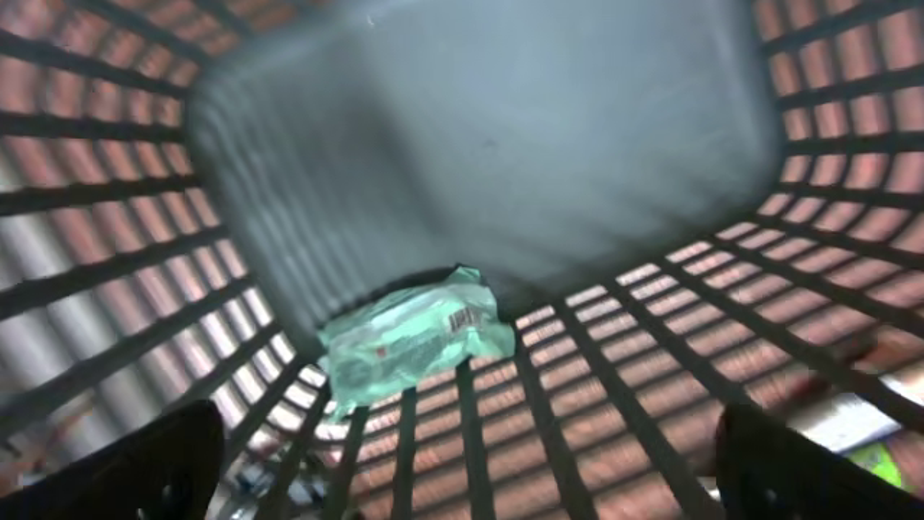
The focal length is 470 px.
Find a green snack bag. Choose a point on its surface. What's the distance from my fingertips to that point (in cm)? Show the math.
Where the fingertips would meet: pixel (460, 427), depth ~ 9.5 cm
Green snack bag: pixel (412, 334), depth ~ 28.9 cm
Ahead = object depth - fingertip depth = 28.9 - 9.5 = 19.4 cm
Right of the fingertips ~ -3.2 cm
Down from the fingertips ~ 1.1 cm
Total distance = sqrt(ahead**2 + right**2 + down**2) = sqrt(19.4**2 + (-3.2)**2 + 1.1**2) = 19.7 cm
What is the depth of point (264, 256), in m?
0.322
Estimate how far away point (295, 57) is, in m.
0.296
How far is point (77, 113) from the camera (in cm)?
21.7
